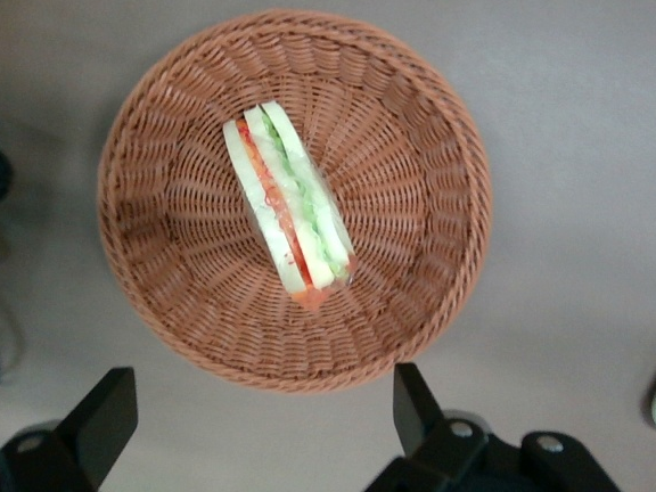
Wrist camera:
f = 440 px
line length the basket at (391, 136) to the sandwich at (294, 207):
117 millimetres
